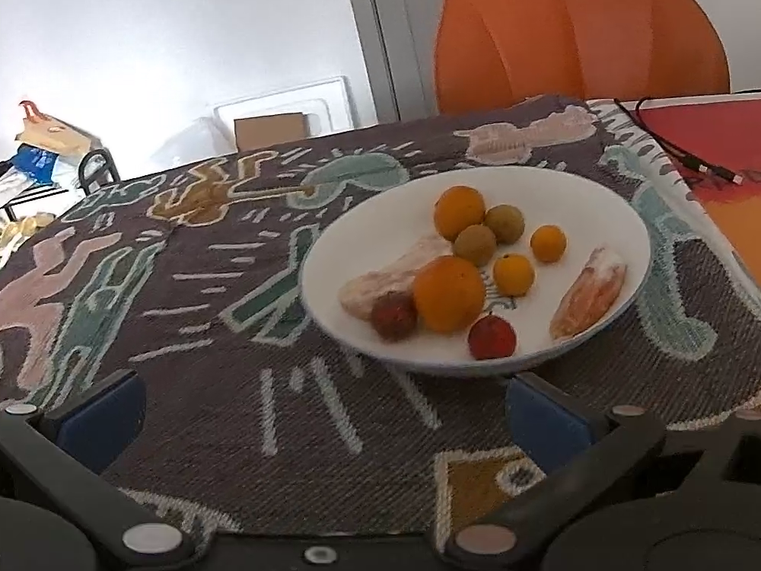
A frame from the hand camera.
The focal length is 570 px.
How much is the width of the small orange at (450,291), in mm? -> 38 millimeters.
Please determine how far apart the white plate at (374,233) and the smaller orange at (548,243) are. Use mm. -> 117 millimeters.
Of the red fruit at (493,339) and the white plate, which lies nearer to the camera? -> The red fruit.
